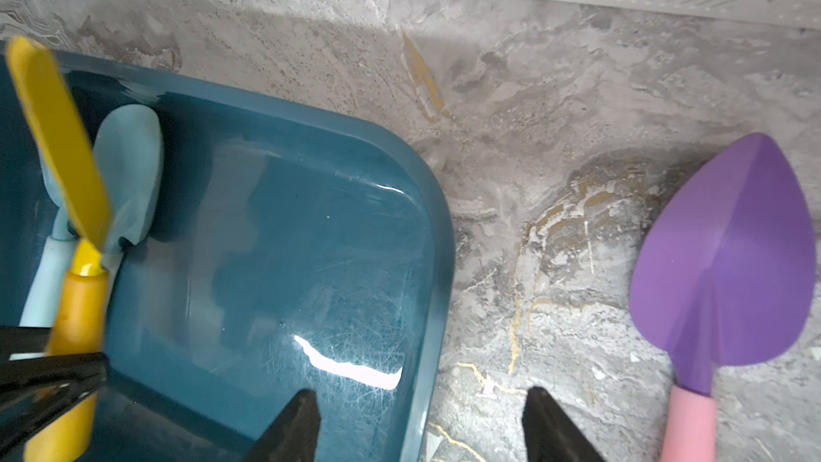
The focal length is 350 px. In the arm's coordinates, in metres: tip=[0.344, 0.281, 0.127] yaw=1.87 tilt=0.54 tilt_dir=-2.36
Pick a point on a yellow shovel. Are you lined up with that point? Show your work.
Yellow shovel: at (59, 444)
Spot straight below the gripper: (480, 304)
Gap right in the picture ≈ -0.205 m
Gap up in the picture ≈ -0.062 m
Picture right, in the arm's axes = (cos(yaw), sin(yaw)) = (cos(1.87), sin(1.87)) = (-0.295, 0.956)
Picture up, in the arm's axes = (-sin(yaw), cos(yaw)) = (-0.956, -0.295)
Move = gap right * picture right + gap up * picture up = -0.205 * (-0.295, 0.956) + (-0.062) * (-0.956, -0.295) = (0.120, -0.178) m
New position = tip + move = (0.344, 0.281) + (0.120, -0.178) = (0.464, 0.103) m
Length of the move = sqrt(0.120^2 + (-0.178)^2) = 0.215 m
Lined up (within 0.02 m)? 0.215 >= 0.02, so no
